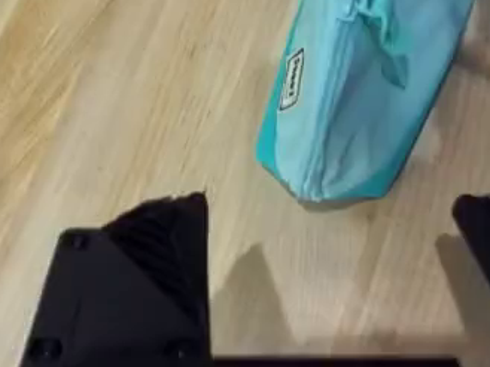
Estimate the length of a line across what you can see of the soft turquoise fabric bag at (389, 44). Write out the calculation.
Actual size: about 8.2 cm
Endpoints: (295, 17), (450, 62)
Size in pixels = sqrt((450 - 295)^2 + (62 - 17)^2) = 161 px
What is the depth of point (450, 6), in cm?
26.5
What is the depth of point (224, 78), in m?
0.35
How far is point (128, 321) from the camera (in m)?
0.13
